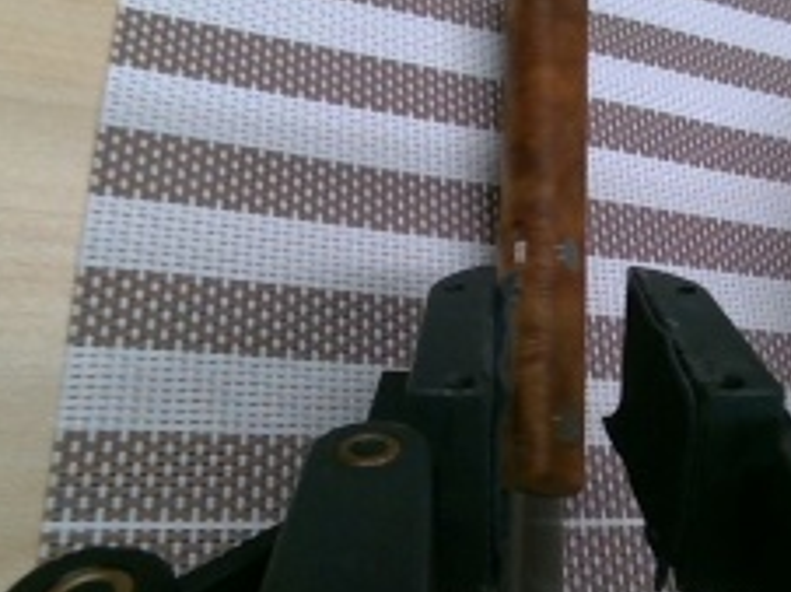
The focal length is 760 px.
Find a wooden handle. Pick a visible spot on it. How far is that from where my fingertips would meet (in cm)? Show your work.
Where the fingertips would meet: at (565, 348), depth: about 11.4 cm
Wooden handle: at (544, 96), depth: about 11.4 cm
Forward = object depth - fingertip depth = 11.4 - 11.4 = 0.0 cm
Right of the fingertips: about -0.3 cm
Down from the fingertips: about -3.8 cm
Straight-line distance = sqrt(forward^2 + right^2 + down^2) = sqrt(0.0^2 + (-0.3)^2 + (-3.8)^2) = 3.8 cm
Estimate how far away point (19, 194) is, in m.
0.106
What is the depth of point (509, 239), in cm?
10.4
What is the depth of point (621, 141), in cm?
14.7
